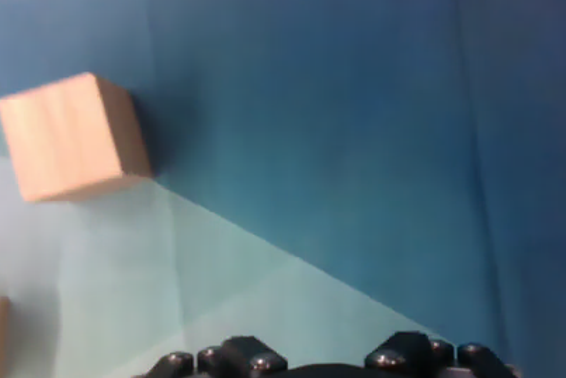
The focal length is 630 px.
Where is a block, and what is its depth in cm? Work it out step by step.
Pixel: (69, 118)
Endpoints: (12, 157), (136, 121)
Size in pixels = sqrt((136 - 12)^2 + (157 - 121)^2) = 129 px
True size: about 7.1 cm
Depth = focal length * true size / size in pixels = 630 * 7.1 / 129 = 34.7 cm
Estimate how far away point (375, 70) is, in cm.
40.4
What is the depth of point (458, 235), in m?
0.401
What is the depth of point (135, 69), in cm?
40.3
